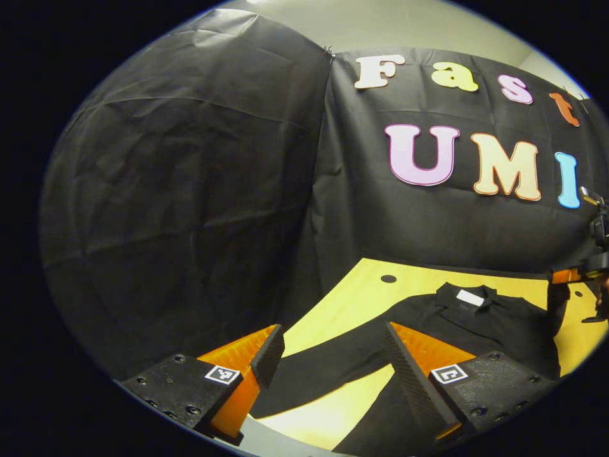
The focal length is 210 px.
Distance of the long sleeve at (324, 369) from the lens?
25.0 cm
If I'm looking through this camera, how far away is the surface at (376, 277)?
54.6 cm
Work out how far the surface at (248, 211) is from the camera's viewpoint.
59.9 cm
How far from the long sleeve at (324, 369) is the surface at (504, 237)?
81.8 cm
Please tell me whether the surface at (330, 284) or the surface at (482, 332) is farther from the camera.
The surface at (330, 284)
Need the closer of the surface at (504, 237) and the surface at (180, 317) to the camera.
The surface at (180, 317)
